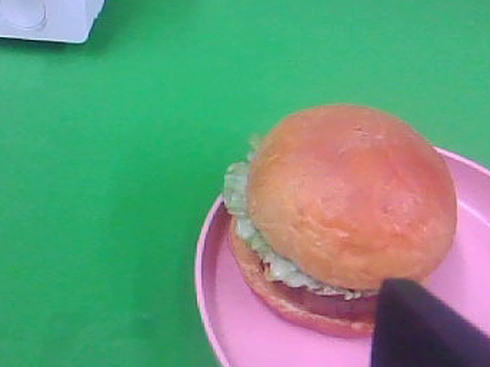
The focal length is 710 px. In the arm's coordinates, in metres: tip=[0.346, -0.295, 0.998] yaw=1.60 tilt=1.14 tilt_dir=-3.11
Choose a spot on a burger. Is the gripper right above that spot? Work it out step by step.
Burger: pixel (346, 197)
Where the gripper would land: below the image
Offset right in the image: about 0.079 m
Offset up in the image: about 0.137 m
Image right, in the arm's axes = (cos(yaw), sin(yaw)) = (cos(1.60), sin(1.60)) = (-0.029, 1.000)
Image up, in the arm's axes = (-sin(yaw), cos(yaw)) = (-1.000, -0.029)
Move = offset right * image right + offset up * image up = 0.079 * (-0.029, 1.000) + 0.137 * (-1.000, -0.029) = (-0.139, 0.075) m
New position = tip + move = (0.346, -0.295) + (-0.139, 0.075) = (0.207, -0.220) m
Length of the move = sqrt((-0.139)^2 + 0.075^2) = 0.158 m
Lined up (within 0.02 m)? 0.158 >= 0.02, so no
